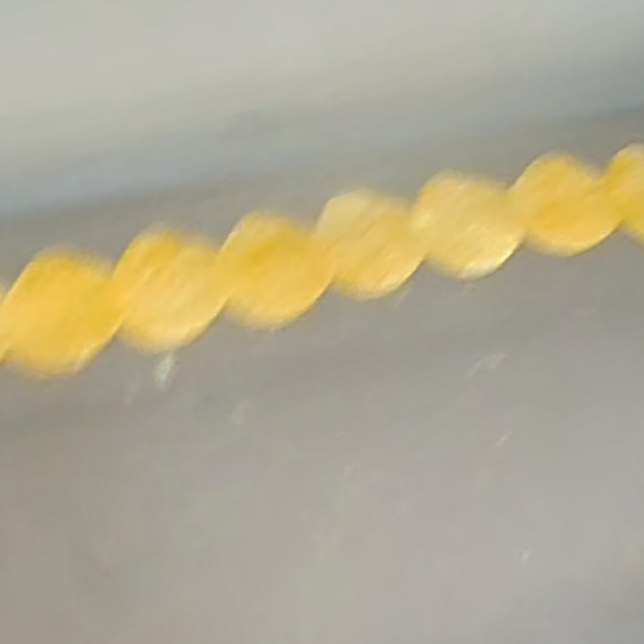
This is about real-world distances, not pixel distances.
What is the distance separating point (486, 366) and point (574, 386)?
0.058 meters

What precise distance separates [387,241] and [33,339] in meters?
0.245

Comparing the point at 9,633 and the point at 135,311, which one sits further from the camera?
the point at 135,311

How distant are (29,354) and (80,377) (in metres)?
0.037

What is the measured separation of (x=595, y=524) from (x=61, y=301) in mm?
367

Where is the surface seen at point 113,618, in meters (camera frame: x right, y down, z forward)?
(-0.114, 0.163, 0.536)

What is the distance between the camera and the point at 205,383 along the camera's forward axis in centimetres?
60.3

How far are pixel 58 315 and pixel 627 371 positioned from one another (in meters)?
0.374

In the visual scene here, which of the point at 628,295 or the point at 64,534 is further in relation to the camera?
the point at 628,295

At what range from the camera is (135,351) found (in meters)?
0.611

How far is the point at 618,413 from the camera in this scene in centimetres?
58.6

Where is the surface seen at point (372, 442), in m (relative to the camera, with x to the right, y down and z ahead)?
(0.032, 0.074, 0.582)

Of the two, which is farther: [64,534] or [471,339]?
[471,339]

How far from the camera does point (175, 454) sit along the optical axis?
0.579 meters

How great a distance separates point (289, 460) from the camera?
1.894ft

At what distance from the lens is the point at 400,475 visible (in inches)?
22.42

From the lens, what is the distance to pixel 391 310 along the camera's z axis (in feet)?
2.051

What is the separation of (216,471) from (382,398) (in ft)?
0.368

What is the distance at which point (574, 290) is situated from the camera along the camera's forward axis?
2.076ft

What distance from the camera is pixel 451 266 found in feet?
2.117

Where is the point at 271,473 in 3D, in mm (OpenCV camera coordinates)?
(-30, 91, 574)
